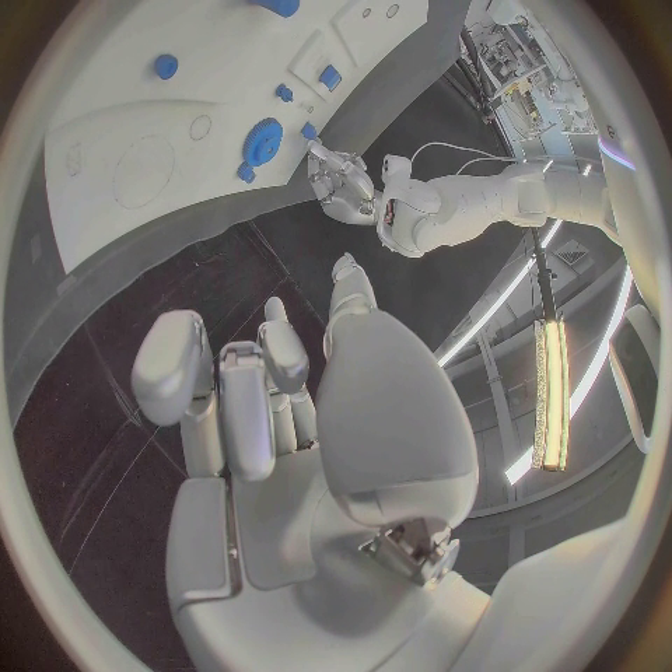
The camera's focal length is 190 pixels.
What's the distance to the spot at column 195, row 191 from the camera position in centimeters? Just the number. 17.4
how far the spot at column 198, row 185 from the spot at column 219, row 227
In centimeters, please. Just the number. 12.4
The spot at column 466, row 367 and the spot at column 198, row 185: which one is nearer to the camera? spot at column 198, row 185
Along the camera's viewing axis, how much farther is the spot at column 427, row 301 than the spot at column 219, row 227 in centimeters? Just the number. 81.4
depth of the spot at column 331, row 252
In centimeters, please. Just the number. 102.1
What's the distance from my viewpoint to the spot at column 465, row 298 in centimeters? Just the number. 108.3
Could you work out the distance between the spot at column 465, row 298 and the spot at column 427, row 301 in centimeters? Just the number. 30.5
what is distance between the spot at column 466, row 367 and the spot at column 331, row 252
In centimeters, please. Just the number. 259.1
